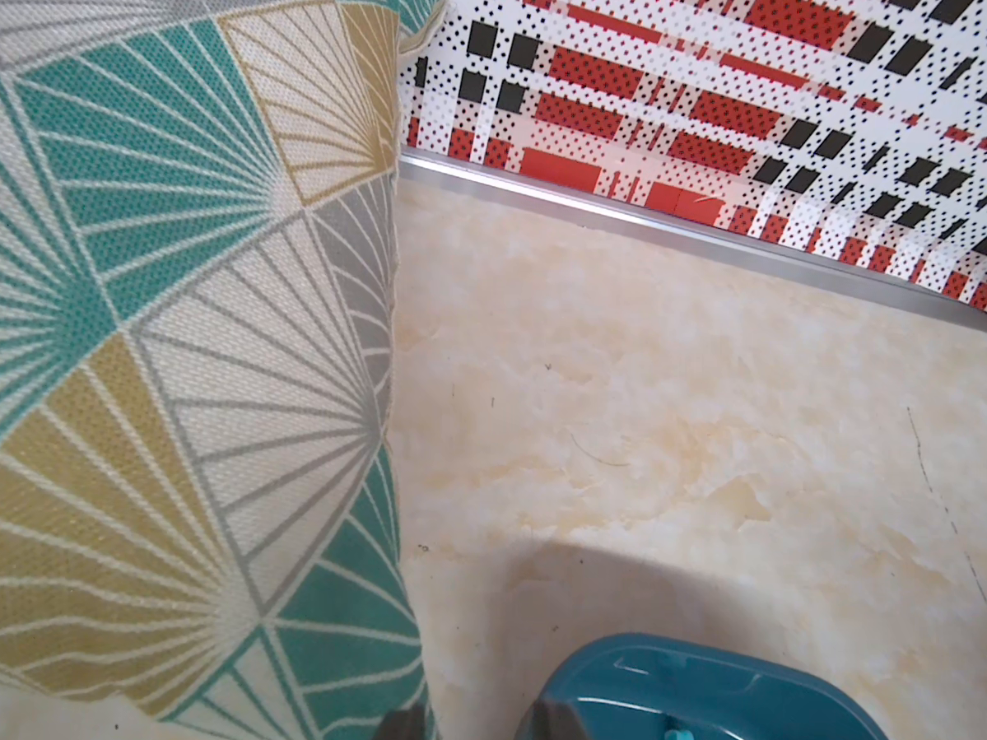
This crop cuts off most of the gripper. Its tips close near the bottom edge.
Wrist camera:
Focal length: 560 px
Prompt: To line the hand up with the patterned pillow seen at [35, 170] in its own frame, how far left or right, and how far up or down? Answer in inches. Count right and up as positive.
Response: [-4.4, 3.1]

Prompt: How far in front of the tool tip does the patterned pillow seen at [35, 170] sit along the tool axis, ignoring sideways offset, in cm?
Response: 9.1

